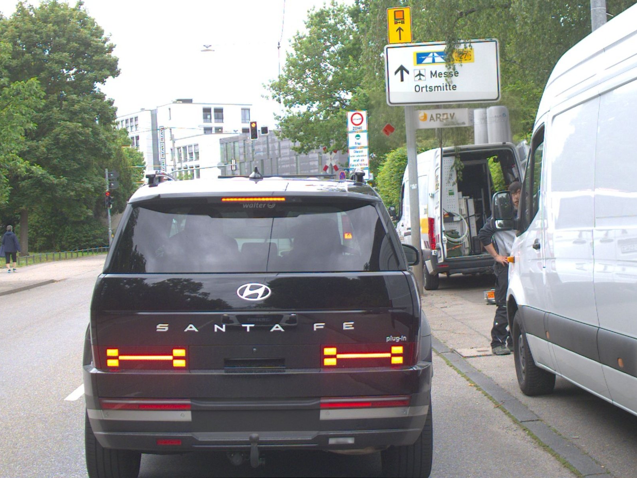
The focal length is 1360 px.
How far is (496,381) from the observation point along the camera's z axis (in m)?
12.2

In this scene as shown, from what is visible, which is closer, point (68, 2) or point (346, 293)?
point (346, 293)

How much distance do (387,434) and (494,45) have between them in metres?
17.9

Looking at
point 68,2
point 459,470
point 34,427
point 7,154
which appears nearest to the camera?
point 459,470

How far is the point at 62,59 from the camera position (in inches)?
2340

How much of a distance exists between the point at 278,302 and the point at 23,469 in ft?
8.31

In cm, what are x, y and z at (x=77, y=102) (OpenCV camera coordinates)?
(-1046, -591, 5913)

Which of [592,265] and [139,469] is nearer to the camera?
[139,469]

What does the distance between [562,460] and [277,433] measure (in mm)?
2477

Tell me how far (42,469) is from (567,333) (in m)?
3.55

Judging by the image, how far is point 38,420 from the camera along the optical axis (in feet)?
33.1

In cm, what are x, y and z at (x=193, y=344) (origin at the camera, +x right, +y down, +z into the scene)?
(-62, 52, 678)

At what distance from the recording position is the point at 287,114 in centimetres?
6603

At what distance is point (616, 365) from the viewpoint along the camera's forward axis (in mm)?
7798

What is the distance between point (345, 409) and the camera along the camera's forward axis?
22.0 ft

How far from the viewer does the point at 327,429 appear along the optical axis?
21.8 ft

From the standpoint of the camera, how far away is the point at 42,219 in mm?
73225

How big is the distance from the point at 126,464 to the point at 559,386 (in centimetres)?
430

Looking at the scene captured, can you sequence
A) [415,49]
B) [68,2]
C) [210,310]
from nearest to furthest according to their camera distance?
[210,310], [415,49], [68,2]

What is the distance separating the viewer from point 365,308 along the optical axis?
665cm

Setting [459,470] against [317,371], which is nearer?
[317,371]

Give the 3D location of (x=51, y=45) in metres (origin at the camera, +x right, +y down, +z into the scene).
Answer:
(-11.72, -8.44, 59.84)

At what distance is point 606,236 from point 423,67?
16.5 meters
